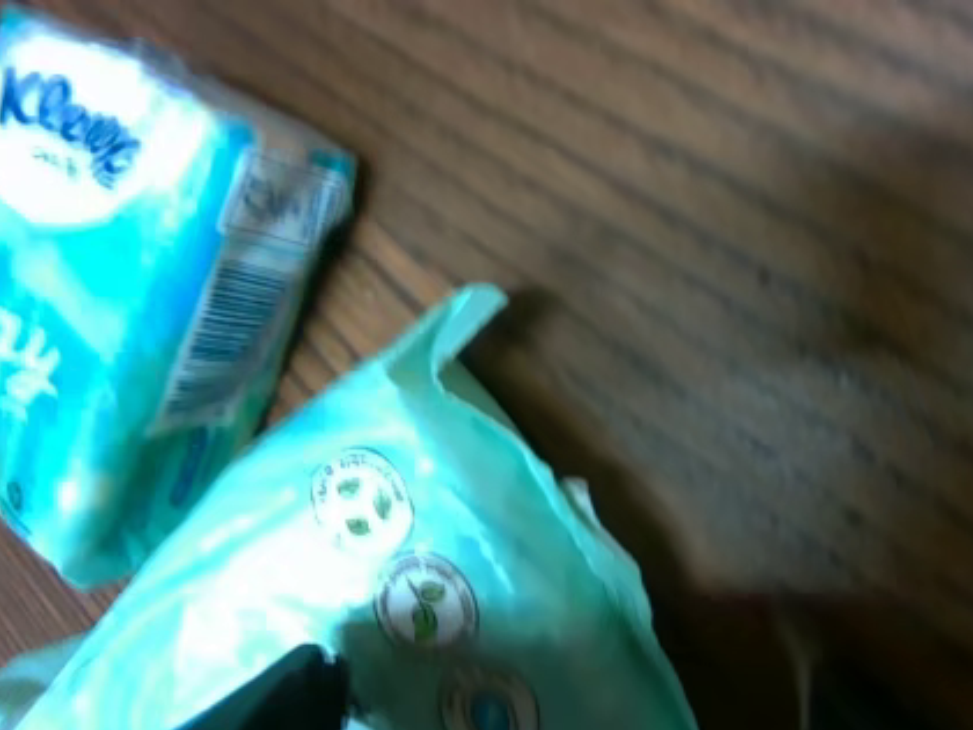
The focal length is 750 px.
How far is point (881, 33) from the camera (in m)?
0.090
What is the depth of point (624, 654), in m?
0.088
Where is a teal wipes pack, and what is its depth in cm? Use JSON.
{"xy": [149, 200], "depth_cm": 9.8}
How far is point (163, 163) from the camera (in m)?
0.097
